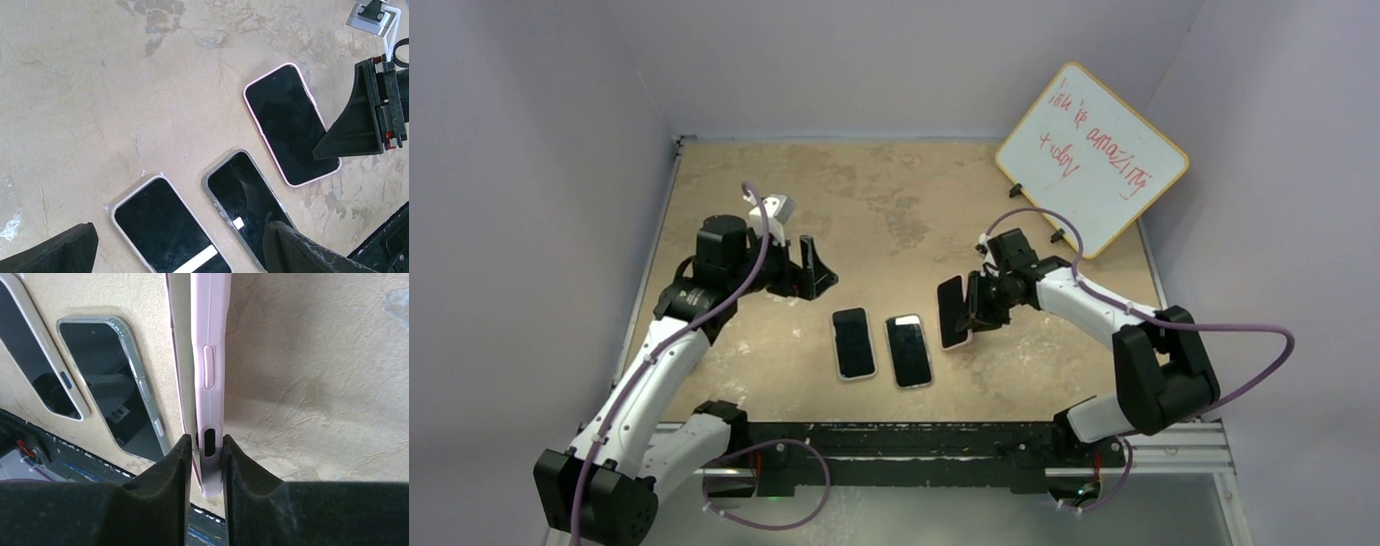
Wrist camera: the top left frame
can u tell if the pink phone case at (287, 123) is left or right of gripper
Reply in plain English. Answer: I'm going with right.
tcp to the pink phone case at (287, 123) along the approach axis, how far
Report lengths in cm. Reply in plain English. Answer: Roughly 26.1 centimetres ahead of the tips.
